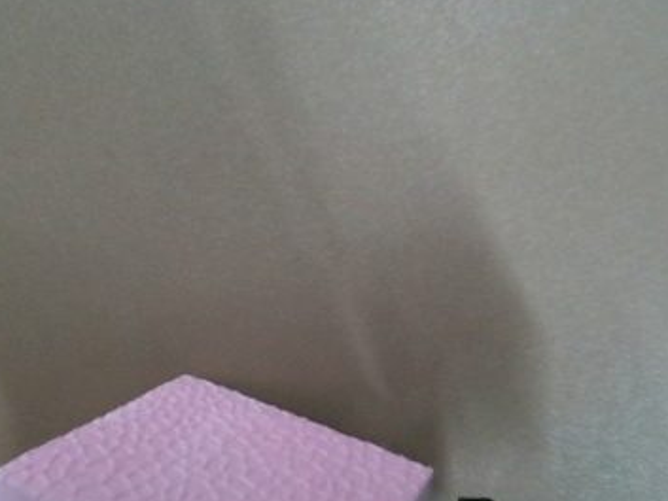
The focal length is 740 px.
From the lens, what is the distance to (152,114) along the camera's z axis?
0.528ft

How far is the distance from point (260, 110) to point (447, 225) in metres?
0.05

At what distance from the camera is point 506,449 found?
0.537 ft

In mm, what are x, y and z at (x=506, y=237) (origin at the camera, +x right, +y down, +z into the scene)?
(36, -3, 157)

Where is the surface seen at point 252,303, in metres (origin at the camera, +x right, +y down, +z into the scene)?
(-0.019, 0.012, 0.165)

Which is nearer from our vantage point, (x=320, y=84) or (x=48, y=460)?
(x=48, y=460)

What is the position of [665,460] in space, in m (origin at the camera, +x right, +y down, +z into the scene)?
(0.071, 0.045, 0.161)

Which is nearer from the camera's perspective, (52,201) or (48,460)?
(48,460)

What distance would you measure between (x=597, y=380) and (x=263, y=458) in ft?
0.24

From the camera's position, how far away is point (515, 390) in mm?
162

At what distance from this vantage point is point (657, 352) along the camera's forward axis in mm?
158

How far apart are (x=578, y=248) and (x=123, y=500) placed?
0.10 m

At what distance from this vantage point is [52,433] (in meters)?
0.17

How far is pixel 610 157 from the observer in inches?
6.03

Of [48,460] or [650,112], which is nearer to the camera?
[48,460]

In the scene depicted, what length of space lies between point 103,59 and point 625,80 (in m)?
0.11

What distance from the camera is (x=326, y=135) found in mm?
158

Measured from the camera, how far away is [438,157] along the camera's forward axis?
0.513 ft

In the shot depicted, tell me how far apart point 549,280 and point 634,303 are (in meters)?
0.02

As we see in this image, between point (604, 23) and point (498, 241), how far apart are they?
0.05 metres

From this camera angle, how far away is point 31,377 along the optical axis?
0.567 ft
